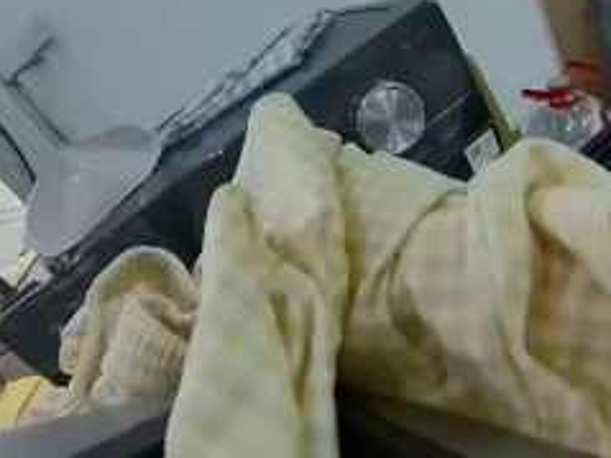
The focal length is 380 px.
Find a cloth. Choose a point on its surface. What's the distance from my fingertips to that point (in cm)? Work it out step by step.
Where the fingertips would meet: at (246, 381), depth ≈ 10.7 cm
Cloth: at (287, 49), depth ≈ 41.4 cm
Ahead = object depth - fingertip depth = 41.4 - 10.7 = 30.7 cm
Right of the fingertips ≈ 2.6 cm
Down from the fingertips ≈ -22.0 cm
Straight-line distance = √(ahead² + right² + down²) = √(30.7² + 2.6² + (-22.0)²) = 37.9 cm
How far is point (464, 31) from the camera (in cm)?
101.6
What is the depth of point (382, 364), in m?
0.10
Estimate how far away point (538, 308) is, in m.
0.09
